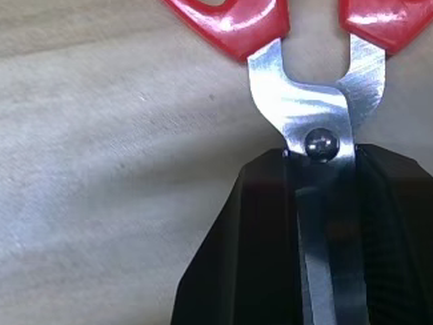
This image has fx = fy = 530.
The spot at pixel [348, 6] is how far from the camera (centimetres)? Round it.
10 cm.

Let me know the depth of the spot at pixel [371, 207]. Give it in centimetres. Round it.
9 cm.

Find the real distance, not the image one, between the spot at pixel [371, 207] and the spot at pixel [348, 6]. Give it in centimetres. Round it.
4 cm.

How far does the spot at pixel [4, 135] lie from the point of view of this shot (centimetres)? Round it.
11 cm.

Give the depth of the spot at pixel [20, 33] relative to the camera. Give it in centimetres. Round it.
11 cm.

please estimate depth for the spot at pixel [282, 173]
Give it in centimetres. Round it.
8 cm.

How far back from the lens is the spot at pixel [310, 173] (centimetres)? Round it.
10 cm.

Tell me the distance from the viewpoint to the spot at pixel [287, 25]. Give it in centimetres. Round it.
10 cm.

